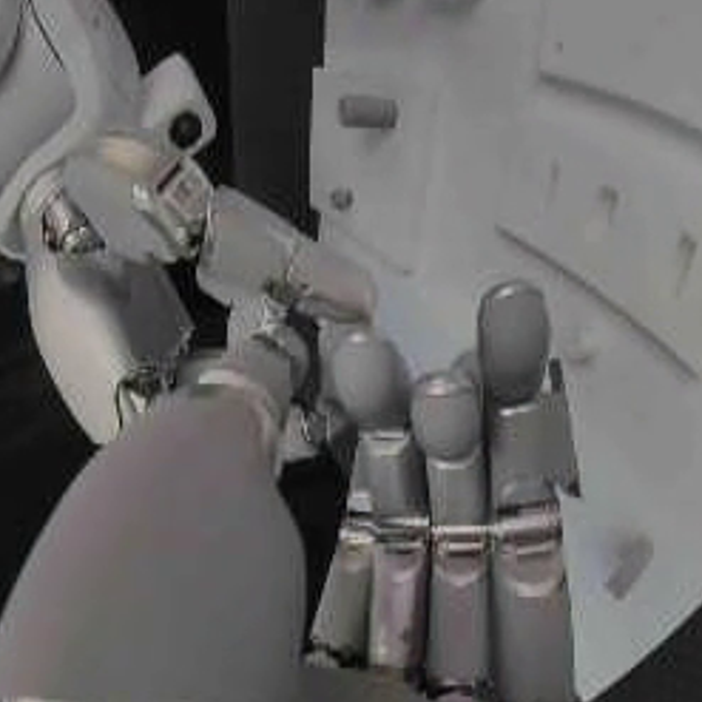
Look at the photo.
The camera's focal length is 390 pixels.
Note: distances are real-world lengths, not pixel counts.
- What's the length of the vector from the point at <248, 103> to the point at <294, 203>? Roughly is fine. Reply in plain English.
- I'd say 183 mm.
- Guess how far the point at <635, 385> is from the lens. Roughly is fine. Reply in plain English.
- I'd estimate 151 mm.
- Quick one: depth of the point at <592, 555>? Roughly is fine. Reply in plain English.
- Its depth is about 177 mm.
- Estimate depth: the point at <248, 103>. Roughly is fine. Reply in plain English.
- Around 522 mm.
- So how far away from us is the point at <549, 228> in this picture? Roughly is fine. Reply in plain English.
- 174 mm.
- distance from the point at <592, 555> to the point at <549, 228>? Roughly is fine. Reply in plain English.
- Around 137 mm, point to point.
